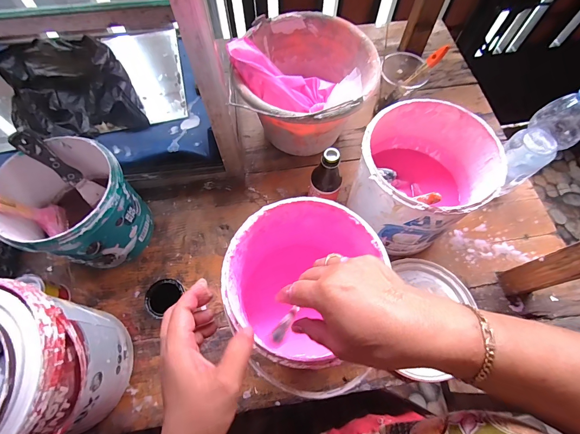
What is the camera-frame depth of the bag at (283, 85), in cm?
51.9
